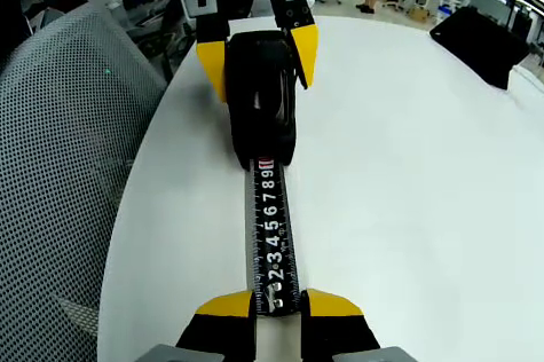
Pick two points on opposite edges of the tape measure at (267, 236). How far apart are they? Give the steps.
Physical size ≈ 2.3 cm
Endpoints: (251, 239), (291, 234)
Apparent size = √((291 - 251)² + (239 - 234)²) = 40 px
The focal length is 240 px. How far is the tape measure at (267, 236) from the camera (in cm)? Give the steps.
Depth = focal length · physical size / apparent size = 240 · 2.3 / 40 = 13.8 cm
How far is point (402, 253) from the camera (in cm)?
13.8
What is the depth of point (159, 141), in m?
0.20
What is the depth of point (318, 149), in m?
0.19
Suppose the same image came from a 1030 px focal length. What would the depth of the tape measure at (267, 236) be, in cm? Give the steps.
Depth = focal length · physical size / apparent size = 1030 · 2.3 / 40 = 59.2 cm
